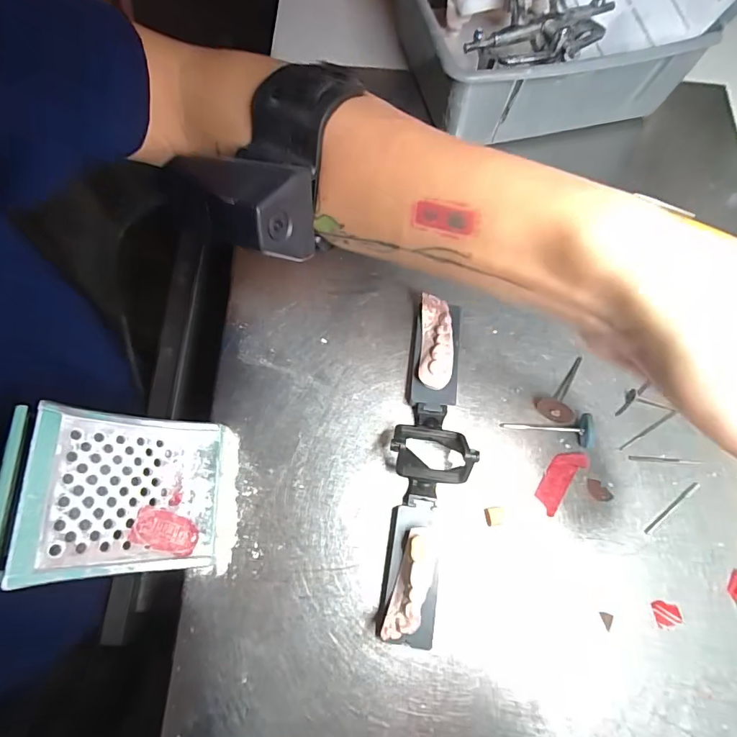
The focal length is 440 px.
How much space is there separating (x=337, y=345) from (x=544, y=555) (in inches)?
6.52

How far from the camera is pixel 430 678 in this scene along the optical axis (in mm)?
218

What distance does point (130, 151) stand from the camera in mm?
213

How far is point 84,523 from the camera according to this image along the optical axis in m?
0.201

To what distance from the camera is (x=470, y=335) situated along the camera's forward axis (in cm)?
27.3

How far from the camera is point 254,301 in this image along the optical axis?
287 millimetres

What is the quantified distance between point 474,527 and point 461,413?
0.063 meters

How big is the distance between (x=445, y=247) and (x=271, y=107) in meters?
0.091

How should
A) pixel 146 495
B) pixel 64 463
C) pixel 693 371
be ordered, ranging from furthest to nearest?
pixel 146 495 > pixel 64 463 > pixel 693 371

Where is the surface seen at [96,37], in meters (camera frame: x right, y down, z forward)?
(-0.116, -0.141, 0.188)

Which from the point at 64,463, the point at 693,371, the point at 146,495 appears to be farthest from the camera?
the point at 146,495

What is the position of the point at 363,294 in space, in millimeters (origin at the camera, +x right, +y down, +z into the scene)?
(-3, -48, 286)

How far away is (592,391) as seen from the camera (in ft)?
0.867

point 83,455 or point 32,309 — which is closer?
point 83,455

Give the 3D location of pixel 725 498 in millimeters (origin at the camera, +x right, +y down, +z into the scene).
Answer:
(201, 73, 250)

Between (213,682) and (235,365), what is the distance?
0.546ft

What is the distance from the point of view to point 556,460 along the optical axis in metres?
0.251

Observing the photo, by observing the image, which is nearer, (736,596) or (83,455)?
(83,455)

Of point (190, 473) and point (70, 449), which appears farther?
point (190, 473)

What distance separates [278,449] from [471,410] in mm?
115

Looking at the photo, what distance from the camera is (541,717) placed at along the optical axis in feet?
0.689

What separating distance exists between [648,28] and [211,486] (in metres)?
0.418

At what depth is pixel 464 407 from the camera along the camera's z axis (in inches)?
10.23
